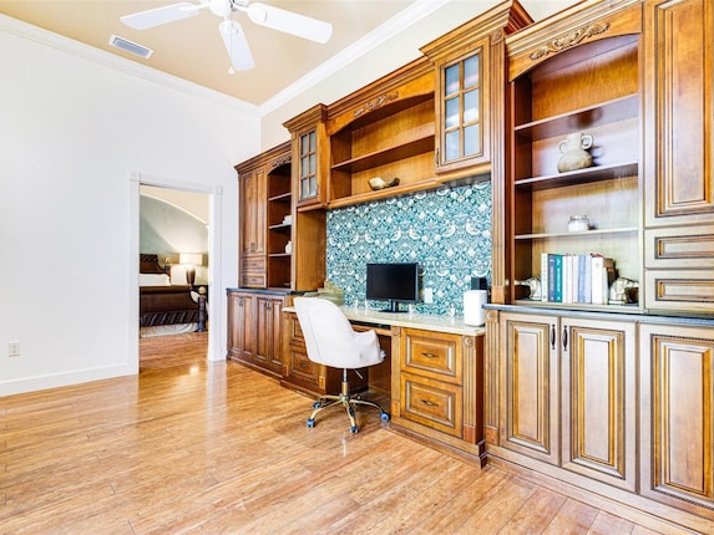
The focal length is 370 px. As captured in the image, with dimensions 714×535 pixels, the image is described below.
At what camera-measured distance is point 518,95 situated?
2477 millimetres

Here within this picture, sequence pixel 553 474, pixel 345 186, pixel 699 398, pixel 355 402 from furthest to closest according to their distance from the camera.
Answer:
pixel 345 186, pixel 355 402, pixel 553 474, pixel 699 398

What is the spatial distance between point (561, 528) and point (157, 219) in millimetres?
10437

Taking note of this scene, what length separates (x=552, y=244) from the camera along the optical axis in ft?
8.23

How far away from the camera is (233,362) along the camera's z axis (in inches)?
188

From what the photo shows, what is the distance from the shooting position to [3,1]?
318cm

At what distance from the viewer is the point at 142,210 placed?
9.42 metres

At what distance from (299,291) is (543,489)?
2.71 meters

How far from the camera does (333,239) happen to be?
166 inches

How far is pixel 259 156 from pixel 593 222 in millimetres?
3757

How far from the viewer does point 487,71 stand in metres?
2.41

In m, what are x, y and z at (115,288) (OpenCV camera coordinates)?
(-2.74, 0.23, 4.06)

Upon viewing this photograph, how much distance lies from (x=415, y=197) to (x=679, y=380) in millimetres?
2193

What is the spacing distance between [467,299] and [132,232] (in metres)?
3.78

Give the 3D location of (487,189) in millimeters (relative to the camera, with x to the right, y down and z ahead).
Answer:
(983, -590, 2820)

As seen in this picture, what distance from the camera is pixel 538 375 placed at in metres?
2.16

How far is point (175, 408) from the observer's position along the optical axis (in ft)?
10.3

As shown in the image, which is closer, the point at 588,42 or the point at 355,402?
the point at 588,42

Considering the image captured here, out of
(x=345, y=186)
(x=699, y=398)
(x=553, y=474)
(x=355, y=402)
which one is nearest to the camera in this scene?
(x=699, y=398)

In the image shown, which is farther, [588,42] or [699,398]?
[588,42]

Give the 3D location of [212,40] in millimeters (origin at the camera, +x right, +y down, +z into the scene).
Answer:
(-1503, -2355, 3752)

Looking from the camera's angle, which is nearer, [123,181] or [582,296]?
[582,296]

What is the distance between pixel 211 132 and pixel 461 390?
14.8 feet
